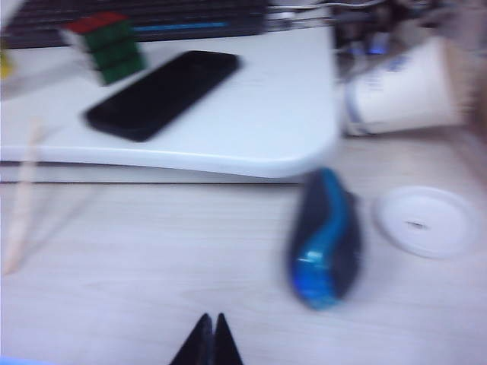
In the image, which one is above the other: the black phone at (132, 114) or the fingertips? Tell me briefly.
The black phone at (132, 114) appears above the fingertips in the image.
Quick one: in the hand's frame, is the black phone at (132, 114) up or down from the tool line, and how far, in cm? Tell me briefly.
The gripper should go 2.8 centimeters down.
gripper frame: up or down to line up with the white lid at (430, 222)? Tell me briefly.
Move down.
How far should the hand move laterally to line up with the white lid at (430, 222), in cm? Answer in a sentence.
The left/right displacement of the white lid at (430, 222) relative to the tool tip is 14.2 centimeters to the right.
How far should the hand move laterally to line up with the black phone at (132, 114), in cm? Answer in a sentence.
The left/right displacement of the black phone at (132, 114) relative to the tool tip is 9.7 centimeters to the left.
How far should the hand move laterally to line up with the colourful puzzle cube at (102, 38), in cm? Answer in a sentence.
The left/right displacement of the colourful puzzle cube at (102, 38) relative to the tool tip is 15.0 centimeters to the left.
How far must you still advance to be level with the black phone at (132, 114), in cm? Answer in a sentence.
In the gripper's forward direction, the gap from the tips to the black phone at (132, 114) measures 22.8 centimeters.
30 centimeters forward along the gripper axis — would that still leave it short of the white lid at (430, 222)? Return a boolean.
false
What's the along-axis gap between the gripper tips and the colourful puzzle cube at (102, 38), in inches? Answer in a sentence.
Along the gripper's pointing direction, the colourful puzzle cube at (102, 38) lies ahead of the fingertips by 12.7 inches.
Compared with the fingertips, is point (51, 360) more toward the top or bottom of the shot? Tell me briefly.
Point (51, 360) is nearer the bottom of the shot than the fingertips.
